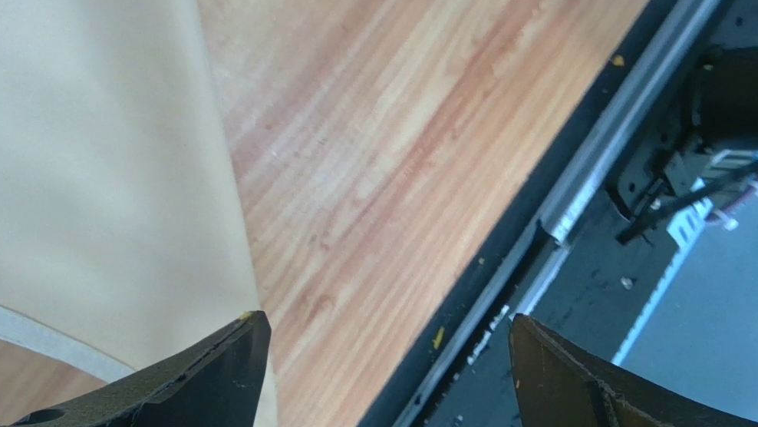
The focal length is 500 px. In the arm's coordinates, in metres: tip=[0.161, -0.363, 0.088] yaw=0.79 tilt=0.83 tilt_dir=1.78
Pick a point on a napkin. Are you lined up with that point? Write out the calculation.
Napkin: pixel (42, 157)
Spot straight below the gripper: (294, 275)
Error right in the picture ≈ -0.087 m
Error up in the picture ≈ 0.049 m
Picture right, in the arm's axes = (cos(yaw), sin(yaw)) = (cos(0.79), sin(0.79)) = (0.704, 0.710)
Picture up, in the arm's axes = (-sin(yaw), cos(yaw)) = (-0.710, 0.704)
Move = error right × picture right + error up × picture up = -0.087 × (0.704, 0.710) + 0.049 × (-0.710, 0.704) = (-0.096, -0.027) m
Goal = tip + move = (0.161, -0.363) + (-0.096, -0.027) = (0.065, -0.390) m
Distance to move = √((-0.096)² + (-0.027)²) = 0.100 m
Lined up (within 0.02 m)? 0.100 ≥ 0.02, so no
